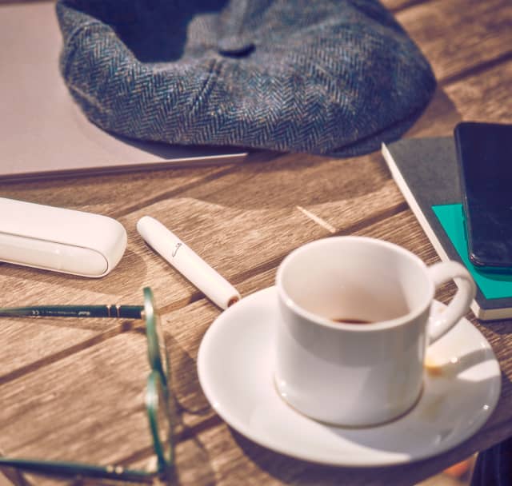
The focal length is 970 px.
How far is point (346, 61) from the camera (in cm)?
69.4
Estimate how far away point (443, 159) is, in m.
0.668
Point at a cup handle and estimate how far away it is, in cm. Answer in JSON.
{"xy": [457, 300], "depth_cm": 48.2}
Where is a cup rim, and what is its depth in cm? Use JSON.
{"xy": [347, 325], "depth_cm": 44.1}
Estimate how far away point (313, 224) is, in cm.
63.6
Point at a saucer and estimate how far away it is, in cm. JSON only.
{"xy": [334, 445], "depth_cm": 46.3}
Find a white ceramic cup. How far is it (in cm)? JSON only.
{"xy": [359, 350], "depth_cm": 44.6}
